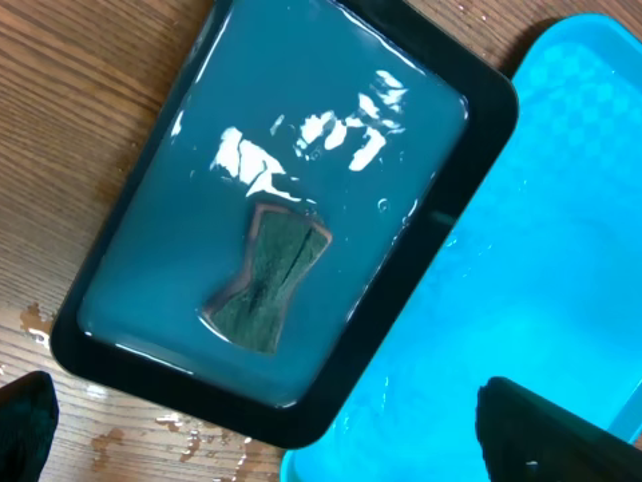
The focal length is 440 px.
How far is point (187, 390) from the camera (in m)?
0.291
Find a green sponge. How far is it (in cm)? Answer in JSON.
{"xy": [288, 240], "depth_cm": 26.4}
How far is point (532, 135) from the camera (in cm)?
30.4
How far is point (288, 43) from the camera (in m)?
0.255
